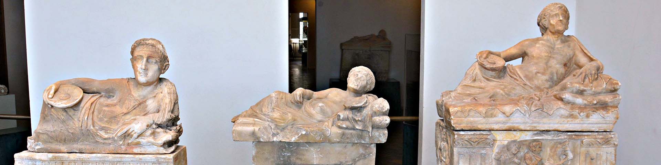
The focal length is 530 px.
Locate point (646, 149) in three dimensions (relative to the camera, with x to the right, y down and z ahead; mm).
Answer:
(2745, 584, 4633)

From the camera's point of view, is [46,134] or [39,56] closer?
[46,134]

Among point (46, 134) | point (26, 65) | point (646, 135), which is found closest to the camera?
point (46, 134)

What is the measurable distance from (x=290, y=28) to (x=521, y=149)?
268cm

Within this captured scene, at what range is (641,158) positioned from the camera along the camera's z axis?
4711mm

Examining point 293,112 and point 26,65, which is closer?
point 293,112

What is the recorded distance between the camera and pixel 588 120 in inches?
139

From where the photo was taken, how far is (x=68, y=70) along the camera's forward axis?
17.3ft

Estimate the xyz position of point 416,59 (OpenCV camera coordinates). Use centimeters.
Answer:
(90, -24, 557)

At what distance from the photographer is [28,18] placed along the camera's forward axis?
17.0 ft

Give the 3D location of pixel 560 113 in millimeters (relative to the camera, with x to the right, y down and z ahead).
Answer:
(1526, 209, 3539)

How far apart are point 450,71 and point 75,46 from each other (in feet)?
12.2

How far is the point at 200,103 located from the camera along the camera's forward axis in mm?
5383

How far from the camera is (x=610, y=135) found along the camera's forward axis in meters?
3.57

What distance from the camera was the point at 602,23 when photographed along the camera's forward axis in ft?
16.9

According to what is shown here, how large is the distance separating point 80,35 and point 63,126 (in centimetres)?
213

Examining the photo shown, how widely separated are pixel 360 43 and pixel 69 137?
2.95 metres

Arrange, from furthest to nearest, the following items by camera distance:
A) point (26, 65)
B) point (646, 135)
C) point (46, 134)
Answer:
point (26, 65) → point (646, 135) → point (46, 134)

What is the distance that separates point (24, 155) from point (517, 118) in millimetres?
3195

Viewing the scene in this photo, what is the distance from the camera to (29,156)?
3.37 meters

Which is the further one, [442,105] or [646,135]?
[646,135]

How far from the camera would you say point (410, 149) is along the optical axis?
5.76 metres

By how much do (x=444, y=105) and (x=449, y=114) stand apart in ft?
0.52
